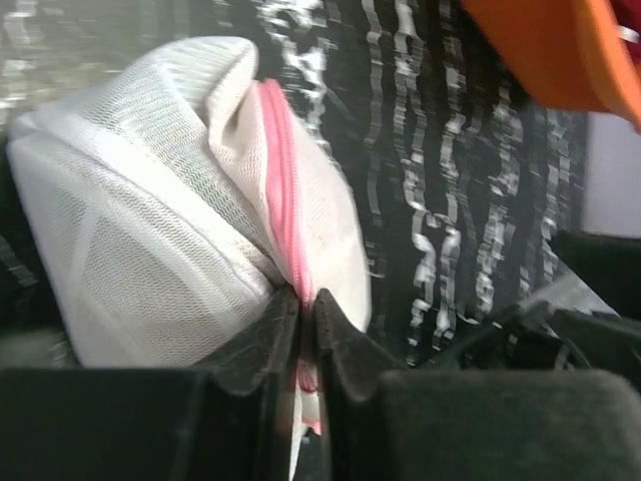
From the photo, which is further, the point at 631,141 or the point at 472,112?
the point at 631,141

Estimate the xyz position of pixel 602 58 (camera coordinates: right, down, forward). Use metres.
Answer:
(0.192, -0.124, 0.297)

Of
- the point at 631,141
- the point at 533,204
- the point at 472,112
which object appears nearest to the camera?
the point at 472,112

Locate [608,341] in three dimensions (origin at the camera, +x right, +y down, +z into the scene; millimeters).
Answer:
(139, 49, 209)

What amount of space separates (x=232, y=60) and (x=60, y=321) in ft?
0.455

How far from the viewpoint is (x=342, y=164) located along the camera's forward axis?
0.294 meters

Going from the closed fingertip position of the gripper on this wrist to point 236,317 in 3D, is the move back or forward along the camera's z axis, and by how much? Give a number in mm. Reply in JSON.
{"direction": "back", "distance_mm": 20}

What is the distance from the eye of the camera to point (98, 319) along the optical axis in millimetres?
138

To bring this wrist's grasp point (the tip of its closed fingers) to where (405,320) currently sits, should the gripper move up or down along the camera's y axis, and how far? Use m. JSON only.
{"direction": "down", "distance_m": 0.048}

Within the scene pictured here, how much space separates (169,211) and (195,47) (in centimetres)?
5.8

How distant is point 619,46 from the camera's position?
0.303 m

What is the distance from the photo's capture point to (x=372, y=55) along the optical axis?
0.983 ft

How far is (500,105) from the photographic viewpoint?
0.423 metres

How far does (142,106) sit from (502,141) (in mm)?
389

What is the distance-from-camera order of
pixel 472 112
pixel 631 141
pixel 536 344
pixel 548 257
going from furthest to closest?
pixel 631 141 > pixel 548 257 > pixel 536 344 > pixel 472 112

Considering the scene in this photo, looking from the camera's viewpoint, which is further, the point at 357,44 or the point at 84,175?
the point at 357,44

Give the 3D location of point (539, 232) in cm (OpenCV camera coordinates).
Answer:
(26.2, -0.9, 52.3)

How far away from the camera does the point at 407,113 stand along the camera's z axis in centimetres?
33.3

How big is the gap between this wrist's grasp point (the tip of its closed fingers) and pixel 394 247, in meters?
0.203

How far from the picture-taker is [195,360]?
5.28 inches

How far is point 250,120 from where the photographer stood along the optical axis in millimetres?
132

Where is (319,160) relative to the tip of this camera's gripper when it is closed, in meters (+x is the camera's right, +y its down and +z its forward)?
(0.005, -0.048, 0.006)

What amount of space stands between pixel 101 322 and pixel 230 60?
9.6cm

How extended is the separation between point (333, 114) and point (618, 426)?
26.9cm

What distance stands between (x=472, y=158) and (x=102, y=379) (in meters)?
0.408

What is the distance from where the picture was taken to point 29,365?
0.606 feet

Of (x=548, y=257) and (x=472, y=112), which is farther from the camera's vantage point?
(x=548, y=257)
